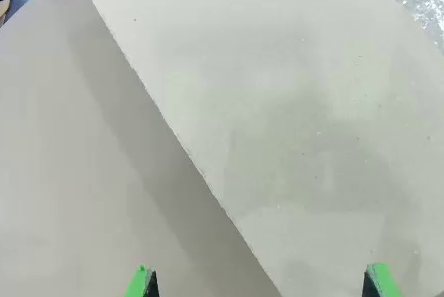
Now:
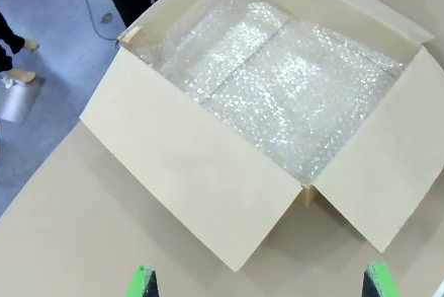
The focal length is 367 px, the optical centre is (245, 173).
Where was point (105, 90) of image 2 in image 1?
out of view
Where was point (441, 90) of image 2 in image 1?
out of view
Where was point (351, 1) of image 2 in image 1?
out of view
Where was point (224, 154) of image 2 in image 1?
[378, 69]
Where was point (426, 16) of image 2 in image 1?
out of view
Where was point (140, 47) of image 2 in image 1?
out of view
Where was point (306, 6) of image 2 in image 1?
out of view
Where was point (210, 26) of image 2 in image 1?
out of view
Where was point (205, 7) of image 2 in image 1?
out of view
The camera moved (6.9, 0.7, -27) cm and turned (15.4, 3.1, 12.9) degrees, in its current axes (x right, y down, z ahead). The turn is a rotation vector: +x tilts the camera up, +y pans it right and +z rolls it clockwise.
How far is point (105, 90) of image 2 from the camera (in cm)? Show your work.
Match in image 1: out of view, so can't triangulate
Depth by eye ≈ 51.3 cm
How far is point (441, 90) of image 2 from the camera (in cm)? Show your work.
Match in image 1: out of view, so can't triangulate
Depth by eye ≈ 43.0 cm
